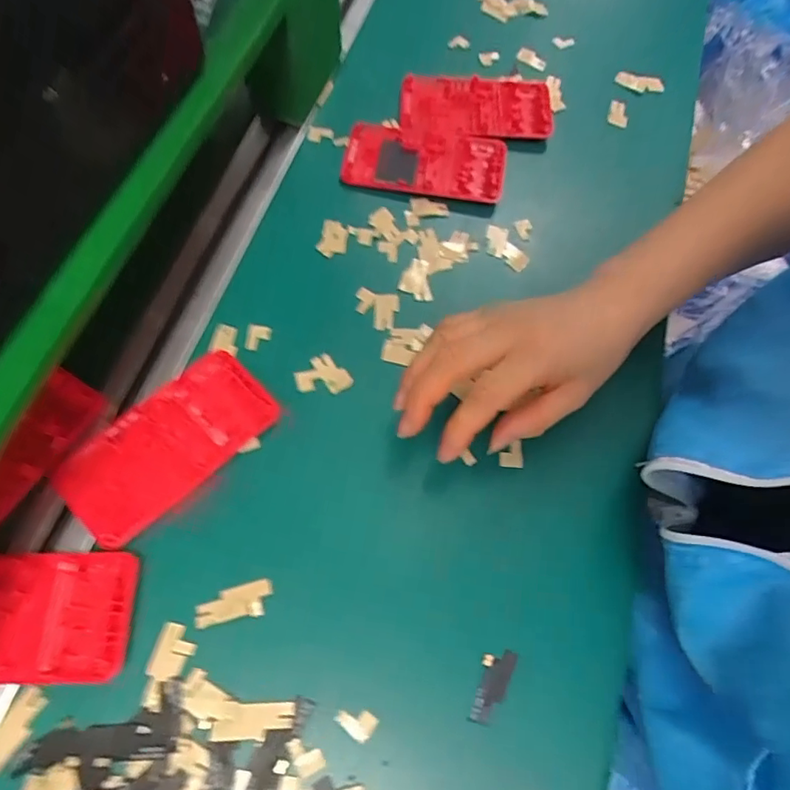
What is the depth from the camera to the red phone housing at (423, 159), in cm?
42.2
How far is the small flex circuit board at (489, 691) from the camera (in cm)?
28.9
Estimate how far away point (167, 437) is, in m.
0.318
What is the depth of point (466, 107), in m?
0.440
